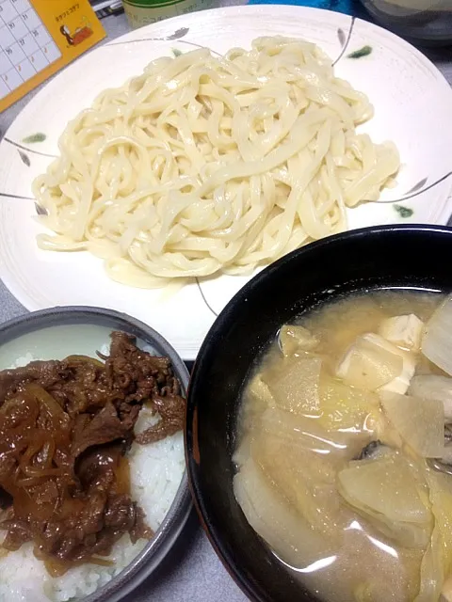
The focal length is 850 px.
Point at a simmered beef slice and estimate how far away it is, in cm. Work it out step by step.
Location: (103, 429)
Opposite edges: (71, 448), (139, 408)
Apparent span = sqrt((139 - 71)**2 + (448 - 408)**2) = 79 px
Actual span ~ 3.5 cm
Depth = focal length * actual span / apparent span = 850 * 3.5 / 79 = 37.7 cm
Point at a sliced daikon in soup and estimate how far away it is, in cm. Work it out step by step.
Location: (277, 518)
Opposite edges: (237, 473), (314, 560)
Apparent span = sqrt((314 - 237)**2 + (560 - 473)**2) = 116 px
Actual span ~ 4.6 cm
Depth = focal length * actual span / apparent span = 850 * 4.6 / 116 = 33.7 cm
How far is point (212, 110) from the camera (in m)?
0.54
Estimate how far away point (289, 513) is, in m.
0.34
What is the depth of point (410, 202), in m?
0.47
